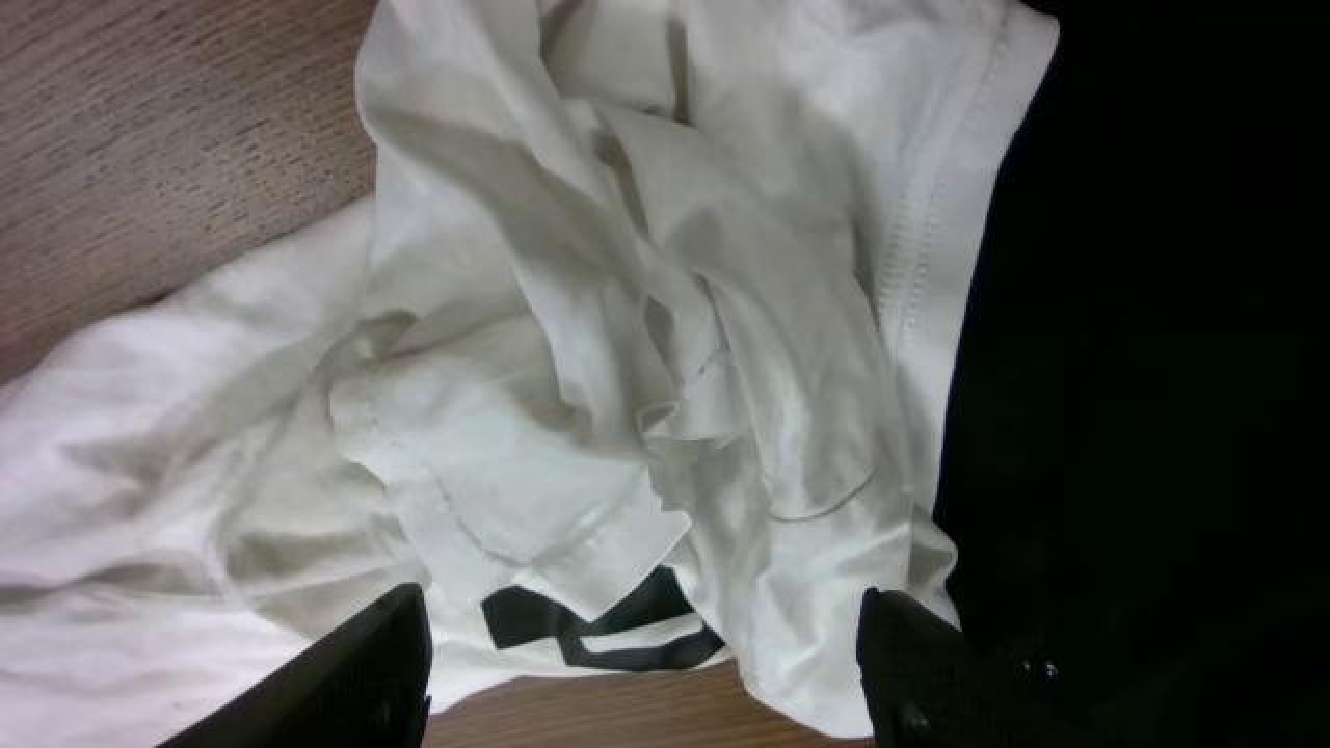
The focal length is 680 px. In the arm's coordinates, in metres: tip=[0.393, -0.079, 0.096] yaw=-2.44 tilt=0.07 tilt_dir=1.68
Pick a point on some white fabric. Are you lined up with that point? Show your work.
White fabric: at (294, 418)
Where the gripper would land: (673, 366)
Error right in the image ≈ -0.112 m
Error up in the image ≈ -0.031 m
Image right, in the arm's axes = (cos(yaw), sin(yaw)) = (cos(-2.44), sin(-2.44)) = (-0.764, -0.645)
Image up, in the arm's axes = (-sin(yaw), cos(yaw)) = (0.645, -0.764)
Move = error right × image right + error up × image up = -0.112 × (-0.764, -0.645) + (-0.031) × (0.645, -0.764) = (0.066, 0.096) m
Target = tip + move = (0.393, -0.079) + (0.066, 0.096) = (0.459, 0.017) m
Length of the move = √(0.066² + 0.096²) = 0.116 m
Lined up (within 0.02 m)? 0.116 ≥ 0.02, so no
